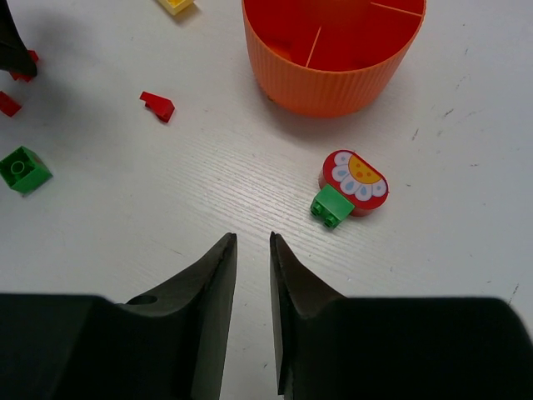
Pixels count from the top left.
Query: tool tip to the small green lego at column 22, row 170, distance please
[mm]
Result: It measures 284 mm.
